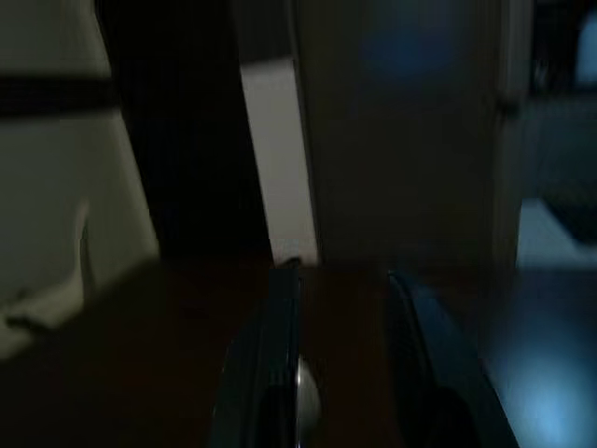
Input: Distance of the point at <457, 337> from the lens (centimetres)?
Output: 7.8 cm
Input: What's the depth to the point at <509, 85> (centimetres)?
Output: 85.6 cm
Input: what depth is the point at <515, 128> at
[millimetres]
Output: 887 mm
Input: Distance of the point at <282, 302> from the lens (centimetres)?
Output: 8.4 cm
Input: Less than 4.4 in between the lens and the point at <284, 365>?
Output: Yes
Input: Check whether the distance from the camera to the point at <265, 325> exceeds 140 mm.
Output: No
